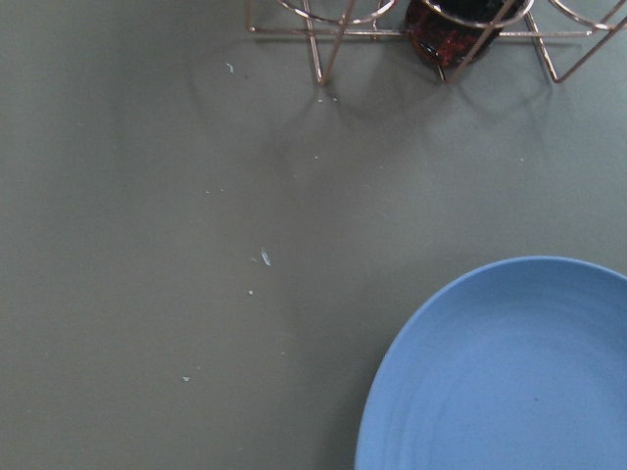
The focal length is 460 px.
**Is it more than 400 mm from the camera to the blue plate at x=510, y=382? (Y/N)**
N

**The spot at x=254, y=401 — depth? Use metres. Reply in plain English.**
The estimated depth of the spot at x=254, y=401 from the camera is 0.229 m.

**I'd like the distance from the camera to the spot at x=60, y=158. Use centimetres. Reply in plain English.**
The distance between the lens and the spot at x=60, y=158 is 25.1 cm.

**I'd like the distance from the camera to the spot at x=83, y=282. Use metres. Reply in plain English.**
Along the camera's viewing axis, the spot at x=83, y=282 is 0.233 m out.

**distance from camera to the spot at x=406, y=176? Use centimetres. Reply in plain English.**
The range from the camera to the spot at x=406, y=176 is 28.6 cm.

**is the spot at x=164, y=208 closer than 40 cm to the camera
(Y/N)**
Y

